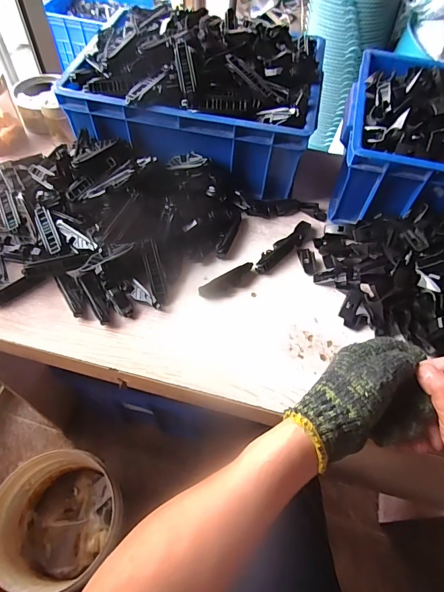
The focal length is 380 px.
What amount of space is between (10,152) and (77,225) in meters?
0.22

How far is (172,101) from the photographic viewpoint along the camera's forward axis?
46.6 cm

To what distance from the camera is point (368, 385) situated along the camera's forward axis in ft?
1.04

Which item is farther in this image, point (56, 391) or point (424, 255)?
point (56, 391)

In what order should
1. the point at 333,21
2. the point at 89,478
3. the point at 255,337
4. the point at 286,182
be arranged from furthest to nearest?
the point at 333,21
the point at 89,478
the point at 286,182
the point at 255,337

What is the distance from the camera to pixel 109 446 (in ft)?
3.70

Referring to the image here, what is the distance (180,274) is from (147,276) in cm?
4.4

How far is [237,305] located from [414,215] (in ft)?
0.87

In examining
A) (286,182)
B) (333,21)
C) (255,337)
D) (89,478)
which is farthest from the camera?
(333,21)

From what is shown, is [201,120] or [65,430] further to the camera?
[65,430]

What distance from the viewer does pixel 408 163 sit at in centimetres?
44.6

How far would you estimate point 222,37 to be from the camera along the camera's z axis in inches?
20.00

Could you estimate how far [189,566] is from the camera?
0.28 m

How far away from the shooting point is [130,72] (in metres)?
0.48

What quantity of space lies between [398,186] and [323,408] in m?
0.32

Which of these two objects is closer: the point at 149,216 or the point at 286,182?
the point at 149,216

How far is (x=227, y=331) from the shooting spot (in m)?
0.46

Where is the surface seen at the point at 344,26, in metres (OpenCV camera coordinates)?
(0.445, -0.977, 1.360)

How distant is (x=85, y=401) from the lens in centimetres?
106.0

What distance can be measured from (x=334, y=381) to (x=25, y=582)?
2.785 ft

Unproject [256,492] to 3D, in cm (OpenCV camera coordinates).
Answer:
(2.8, 15.6, 30.0)

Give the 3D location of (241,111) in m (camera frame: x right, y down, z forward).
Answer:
(0.025, -0.230, 0.466)

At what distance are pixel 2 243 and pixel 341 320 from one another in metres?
0.44
